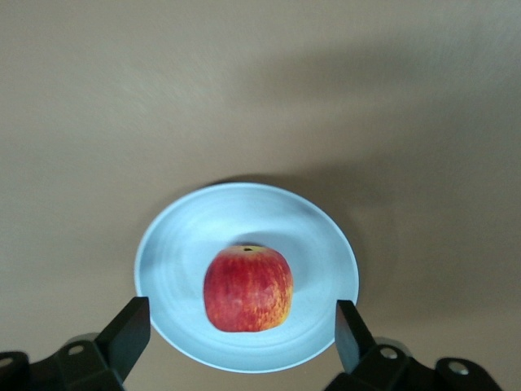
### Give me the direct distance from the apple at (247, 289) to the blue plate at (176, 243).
100 mm.

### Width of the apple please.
67 mm.

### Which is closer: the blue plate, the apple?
The apple.

